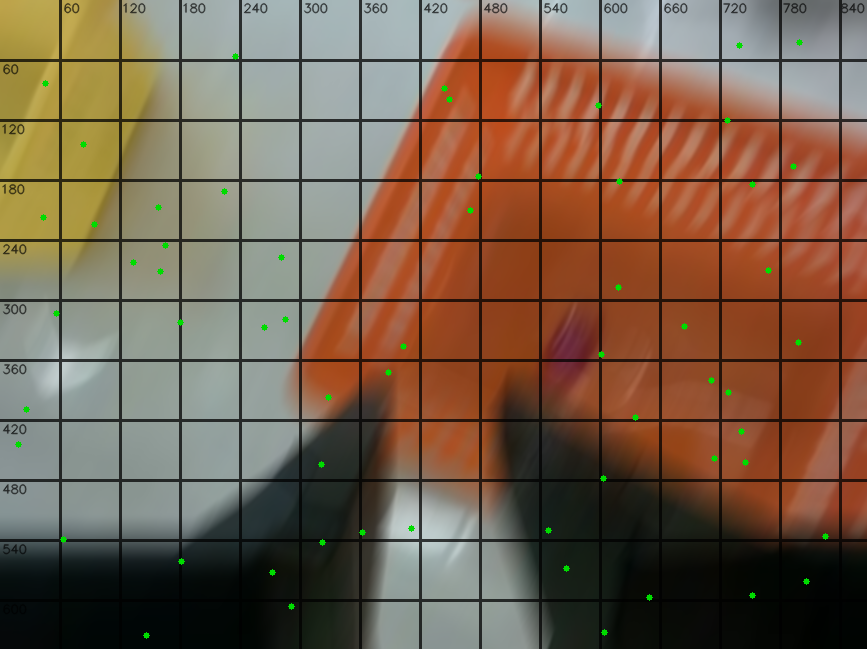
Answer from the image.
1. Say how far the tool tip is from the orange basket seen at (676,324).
4.6 in.
